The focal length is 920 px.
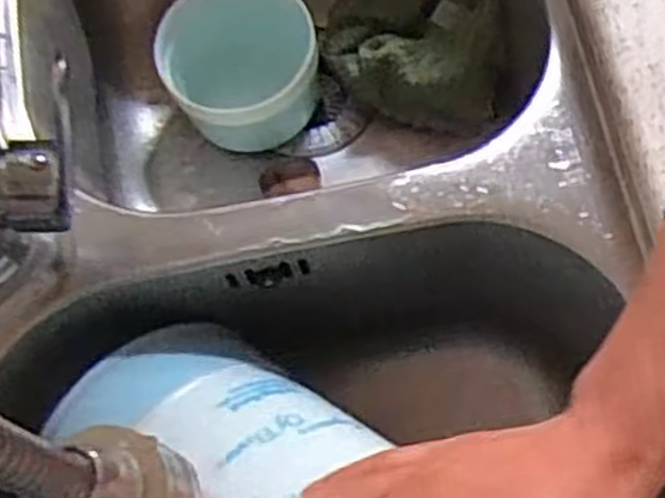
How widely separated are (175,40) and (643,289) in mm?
395

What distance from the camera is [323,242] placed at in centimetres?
47.2

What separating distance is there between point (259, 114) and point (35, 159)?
8.97 inches

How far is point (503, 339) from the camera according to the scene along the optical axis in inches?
23.77

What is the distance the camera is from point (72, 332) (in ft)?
1.568

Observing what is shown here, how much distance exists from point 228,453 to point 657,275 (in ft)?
0.690

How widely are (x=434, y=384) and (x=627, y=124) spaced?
0.879 feet

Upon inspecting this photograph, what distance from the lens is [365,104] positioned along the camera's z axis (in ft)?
2.148

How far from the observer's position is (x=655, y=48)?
45.1 centimetres

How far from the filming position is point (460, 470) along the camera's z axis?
35.6cm

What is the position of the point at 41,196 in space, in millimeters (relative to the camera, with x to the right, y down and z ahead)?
(-128, -23, 416)

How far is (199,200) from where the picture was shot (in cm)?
64.5

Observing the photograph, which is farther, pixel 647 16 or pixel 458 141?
pixel 458 141

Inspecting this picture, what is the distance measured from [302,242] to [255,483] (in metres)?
0.123

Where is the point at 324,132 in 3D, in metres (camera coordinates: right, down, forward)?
(-0.005, -0.084, 0.665)

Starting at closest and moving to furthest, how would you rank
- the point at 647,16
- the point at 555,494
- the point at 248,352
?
the point at 555,494 < the point at 647,16 < the point at 248,352

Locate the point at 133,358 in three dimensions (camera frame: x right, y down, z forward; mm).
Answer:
(-102, 56, 485)

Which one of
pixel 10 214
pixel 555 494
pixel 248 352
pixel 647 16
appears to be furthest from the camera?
pixel 248 352

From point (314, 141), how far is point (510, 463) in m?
0.364

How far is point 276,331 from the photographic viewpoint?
0.603m

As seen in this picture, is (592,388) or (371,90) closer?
(592,388)

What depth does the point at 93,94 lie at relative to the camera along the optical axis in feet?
2.014

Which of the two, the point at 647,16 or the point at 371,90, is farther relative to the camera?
the point at 371,90
